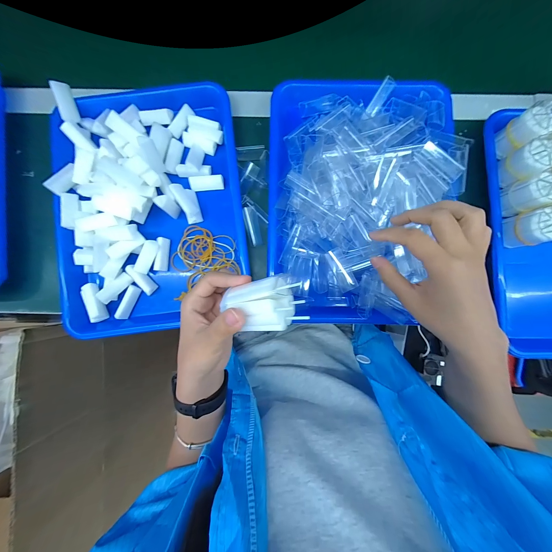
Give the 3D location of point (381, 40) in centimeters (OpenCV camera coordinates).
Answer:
(33.2, -74.5, 73.7)

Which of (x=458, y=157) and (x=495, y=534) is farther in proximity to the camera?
(x=458, y=157)

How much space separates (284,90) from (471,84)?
62.1 centimetres

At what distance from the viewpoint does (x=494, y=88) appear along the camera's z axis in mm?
559

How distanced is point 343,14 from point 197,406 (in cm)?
109.2

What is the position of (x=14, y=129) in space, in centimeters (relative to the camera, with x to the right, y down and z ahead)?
(-38.6, -21.6, 34.4)

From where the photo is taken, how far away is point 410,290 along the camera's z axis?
228 millimetres

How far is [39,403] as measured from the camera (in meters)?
0.393

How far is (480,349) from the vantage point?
0.668ft

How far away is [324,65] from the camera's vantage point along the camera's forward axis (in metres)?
0.819

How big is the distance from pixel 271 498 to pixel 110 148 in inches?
17.35

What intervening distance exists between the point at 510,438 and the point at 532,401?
5.496 feet

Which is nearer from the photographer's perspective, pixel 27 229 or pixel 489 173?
pixel 489 173

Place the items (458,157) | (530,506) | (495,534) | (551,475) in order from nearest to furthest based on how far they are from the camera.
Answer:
(495,534) → (530,506) → (551,475) → (458,157)

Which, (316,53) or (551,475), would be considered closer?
(551,475)

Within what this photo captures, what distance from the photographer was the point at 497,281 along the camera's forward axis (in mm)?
310

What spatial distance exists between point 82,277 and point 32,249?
114mm

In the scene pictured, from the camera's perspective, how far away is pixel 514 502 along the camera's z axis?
0.164 m

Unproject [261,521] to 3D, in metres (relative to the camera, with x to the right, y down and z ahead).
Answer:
(-0.010, 0.177, 0.168)

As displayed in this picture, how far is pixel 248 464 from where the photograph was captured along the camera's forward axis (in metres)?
0.200

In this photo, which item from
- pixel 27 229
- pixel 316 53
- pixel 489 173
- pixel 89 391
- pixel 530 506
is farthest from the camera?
pixel 316 53

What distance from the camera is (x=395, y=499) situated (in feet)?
0.587
